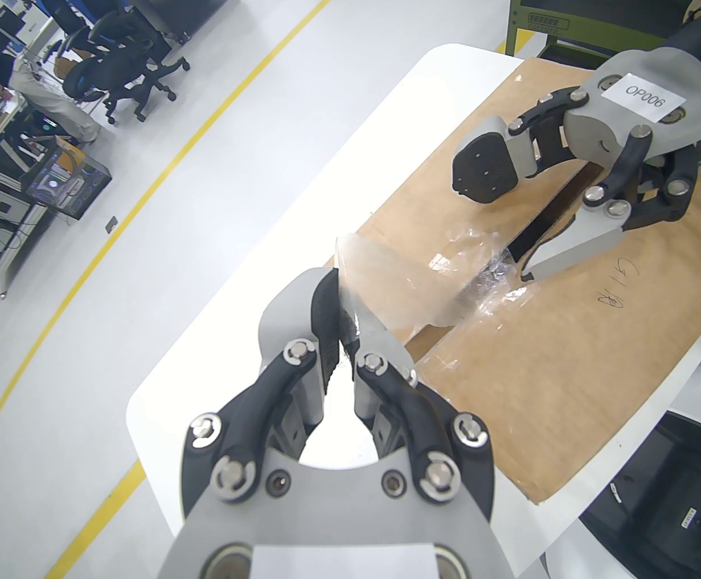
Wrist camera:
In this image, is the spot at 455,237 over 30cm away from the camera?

No

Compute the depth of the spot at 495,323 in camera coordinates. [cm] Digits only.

19.0

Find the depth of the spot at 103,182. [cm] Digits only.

200.2

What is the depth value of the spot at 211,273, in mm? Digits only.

1374

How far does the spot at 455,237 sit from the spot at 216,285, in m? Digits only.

1.347

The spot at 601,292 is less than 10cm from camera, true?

No

